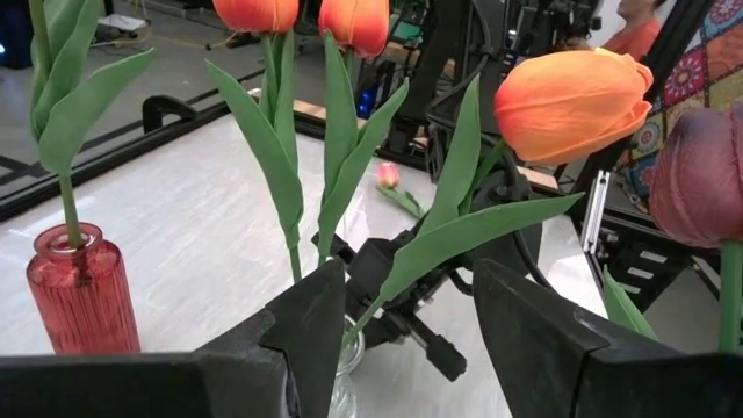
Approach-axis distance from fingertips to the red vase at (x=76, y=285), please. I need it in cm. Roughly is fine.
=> 11 cm
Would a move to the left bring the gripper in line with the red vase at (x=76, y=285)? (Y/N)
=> Y
